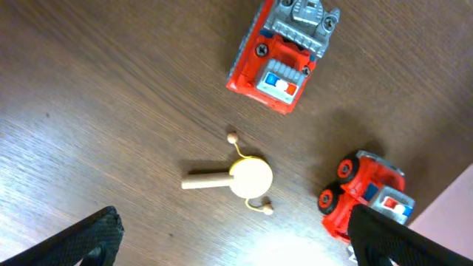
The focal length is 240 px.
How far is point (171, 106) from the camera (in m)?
0.259
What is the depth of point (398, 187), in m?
0.246
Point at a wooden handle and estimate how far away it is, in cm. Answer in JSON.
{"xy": [216, 179], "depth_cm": 26.7}
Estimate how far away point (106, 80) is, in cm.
24.9
